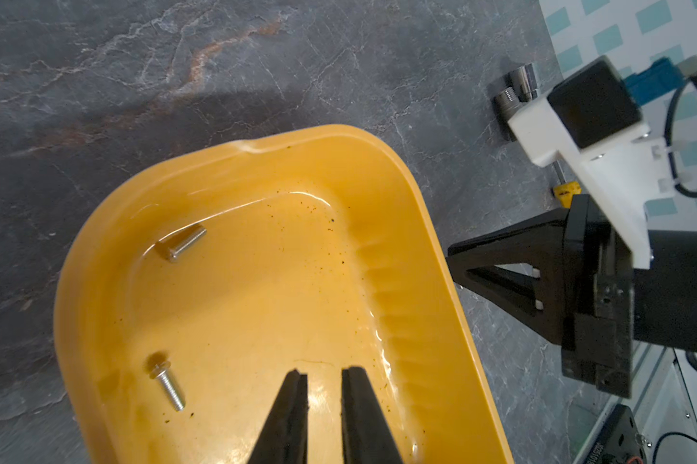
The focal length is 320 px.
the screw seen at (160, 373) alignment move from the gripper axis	Left by 8 centimeters, down by 5 centimeters.
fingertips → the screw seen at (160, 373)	10 centimeters.
